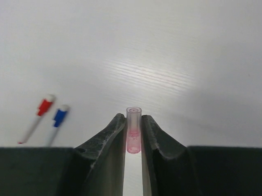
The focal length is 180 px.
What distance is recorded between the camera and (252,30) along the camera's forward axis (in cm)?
22.2

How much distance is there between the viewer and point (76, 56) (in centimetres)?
30.1

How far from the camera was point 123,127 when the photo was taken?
0.112 metres

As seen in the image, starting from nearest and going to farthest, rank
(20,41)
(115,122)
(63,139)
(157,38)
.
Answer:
(115,122) → (157,38) → (63,139) → (20,41)

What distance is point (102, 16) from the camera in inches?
11.25

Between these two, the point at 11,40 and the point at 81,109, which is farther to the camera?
the point at 11,40

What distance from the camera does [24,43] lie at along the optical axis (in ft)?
1.095

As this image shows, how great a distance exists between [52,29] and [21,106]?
0.154 meters

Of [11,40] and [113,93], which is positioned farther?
[11,40]

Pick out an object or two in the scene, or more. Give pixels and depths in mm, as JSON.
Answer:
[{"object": "pale pink cap", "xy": [134, 126], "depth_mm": 148}]

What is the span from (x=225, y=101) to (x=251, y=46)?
8.0 cm

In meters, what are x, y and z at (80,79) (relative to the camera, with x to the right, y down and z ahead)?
(-0.085, -0.031, 0.300)

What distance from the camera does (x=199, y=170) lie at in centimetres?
3.1

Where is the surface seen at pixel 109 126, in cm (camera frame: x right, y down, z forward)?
(-1.4, 1.8, 11.1)

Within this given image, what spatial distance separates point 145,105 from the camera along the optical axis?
26.6 centimetres

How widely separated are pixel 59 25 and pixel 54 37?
0.078 ft

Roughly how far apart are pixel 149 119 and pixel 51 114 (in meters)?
0.245

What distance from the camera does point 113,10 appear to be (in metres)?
0.280
